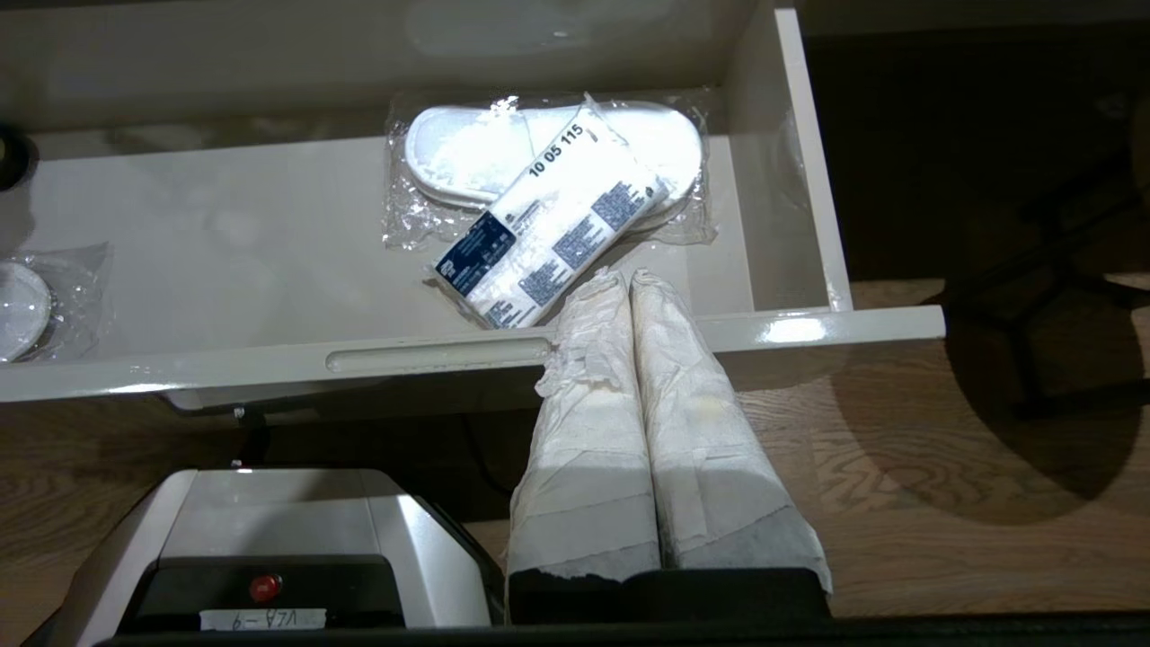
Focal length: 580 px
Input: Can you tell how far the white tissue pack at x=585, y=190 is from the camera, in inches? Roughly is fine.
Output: 19 inches
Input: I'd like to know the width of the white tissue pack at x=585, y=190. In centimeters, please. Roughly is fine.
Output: 9 centimeters
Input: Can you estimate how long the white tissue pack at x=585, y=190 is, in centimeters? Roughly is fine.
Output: 19 centimeters
